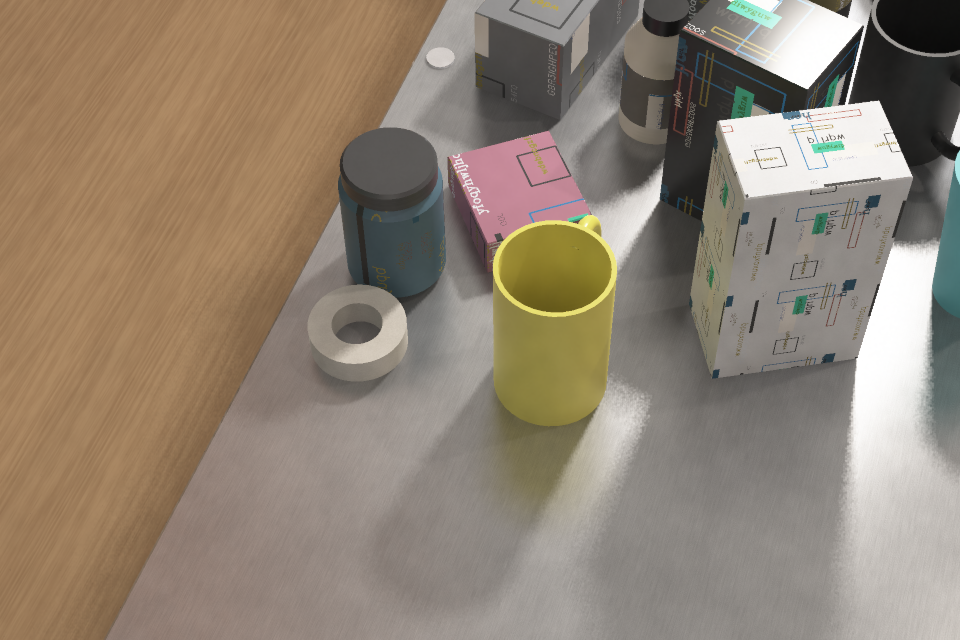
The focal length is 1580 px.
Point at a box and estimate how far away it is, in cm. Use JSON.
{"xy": [512, 190], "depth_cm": 103.7}
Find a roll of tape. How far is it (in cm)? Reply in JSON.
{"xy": [362, 355], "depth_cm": 97.1}
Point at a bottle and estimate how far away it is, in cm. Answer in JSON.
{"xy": [651, 70], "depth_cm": 104.7}
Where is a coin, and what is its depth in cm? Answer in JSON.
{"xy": [440, 58], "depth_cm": 115.2}
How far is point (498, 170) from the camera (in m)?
1.047
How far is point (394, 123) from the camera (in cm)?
111.6
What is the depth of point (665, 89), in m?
1.058
